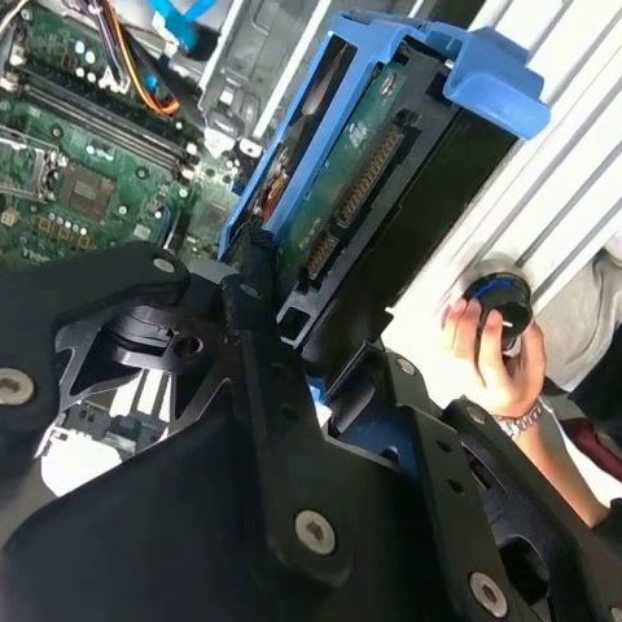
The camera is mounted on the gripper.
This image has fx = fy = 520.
Jaw opening for the processor chip seen at 87,191?
Options: 4.2 cm | 6.7 cm
4.2 cm
How far does the processor chip seen at 87,191 lie from the point of view of this shot?
Options: 13.2 cm | 24.2 cm | 7.2 cm | 44.5 cm
44.5 cm
